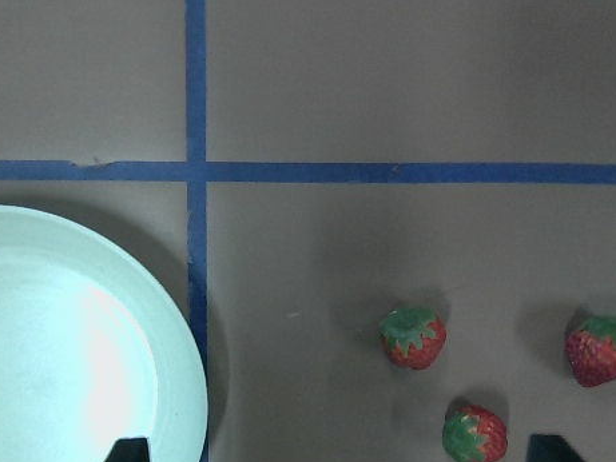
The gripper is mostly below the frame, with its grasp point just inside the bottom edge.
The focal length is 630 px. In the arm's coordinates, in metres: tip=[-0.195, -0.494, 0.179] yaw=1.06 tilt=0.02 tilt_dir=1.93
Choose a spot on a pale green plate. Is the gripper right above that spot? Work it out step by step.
Pale green plate: pixel (20, 345)
Going straight down, the gripper lands at: (317, 318)
Offset right in the picture ≈ -0.152 m
Offset up in the picture ≈ -0.011 m
Picture right, in the arm's axes = (cos(yaw), sin(yaw)) = (cos(1.06), sin(1.06)) = (0.489, 0.872)
Picture up, in the arm's axes = (-sin(yaw), cos(yaw)) = (-0.872, 0.489)
Move = offset right * picture right + offset up * picture up = -0.152 * (0.489, 0.872) + (-0.011) * (-0.872, 0.489) = (-0.065, -0.138) m
New position = tip + move = (-0.195, -0.494) + (-0.065, -0.138) = (-0.260, -0.632) m
Length of the move = sqrt((-0.065)^2 + (-0.138)^2) = 0.153 m
Lined up (within 0.02 m)? 0.153 >= 0.02, so no
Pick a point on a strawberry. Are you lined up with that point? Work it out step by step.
Strawberry: pixel (599, 347)
Going straight down, the gripper lands at: (317, 318)
Offset right in the picture ≈ 0.135 m
Offset up in the picture ≈ -0.012 m
Picture right, in the arm's axes = (cos(yaw), sin(yaw)) = (cos(1.06), sin(1.06)) = (0.489, 0.872)
Picture up, in the arm's axes = (-sin(yaw), cos(yaw)) = (-0.872, 0.489)
Move = offset right * picture right + offset up * picture up = 0.135 * (0.489, 0.872) + (-0.012) * (-0.872, 0.489) = (0.076, 0.112) m
New position = tip + move = (-0.195, -0.494) + (0.076, 0.112) = (-0.119, -0.382) m
Length of the move = sqrt(0.076^2 + 0.112^2) = 0.135 m
Lined up (within 0.02 m)? 0.135 >= 0.02, so no
